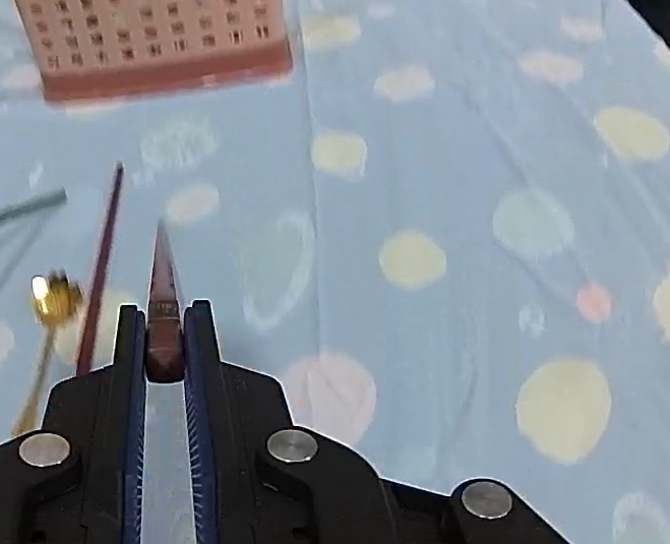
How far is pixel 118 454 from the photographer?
0.265ft

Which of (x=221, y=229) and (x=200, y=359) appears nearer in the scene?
(x=200, y=359)

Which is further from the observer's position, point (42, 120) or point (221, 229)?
point (42, 120)

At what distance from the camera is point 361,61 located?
431 millimetres

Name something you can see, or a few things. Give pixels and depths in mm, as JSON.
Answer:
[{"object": "blue dotted tablecloth", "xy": [514, 199], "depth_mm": 339}, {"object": "dark red chopstick", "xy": [103, 263], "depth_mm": 320}]

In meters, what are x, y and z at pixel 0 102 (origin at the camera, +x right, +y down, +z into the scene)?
(-0.254, -0.128, 0.421)

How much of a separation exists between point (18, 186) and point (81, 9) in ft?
0.42

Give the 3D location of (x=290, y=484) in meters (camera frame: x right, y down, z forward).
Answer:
(-0.005, 0.028, 0.080)

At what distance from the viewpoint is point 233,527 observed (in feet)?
0.24

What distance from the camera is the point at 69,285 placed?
30.0 centimetres

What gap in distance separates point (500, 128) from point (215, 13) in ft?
0.66

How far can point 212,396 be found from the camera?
97 millimetres

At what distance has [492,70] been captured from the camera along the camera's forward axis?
16.40 inches

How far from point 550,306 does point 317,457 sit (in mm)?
238

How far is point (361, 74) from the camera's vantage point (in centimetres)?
42.0

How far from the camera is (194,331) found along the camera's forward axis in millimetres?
114

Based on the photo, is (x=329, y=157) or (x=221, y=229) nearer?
(x=221, y=229)

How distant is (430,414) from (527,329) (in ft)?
0.20
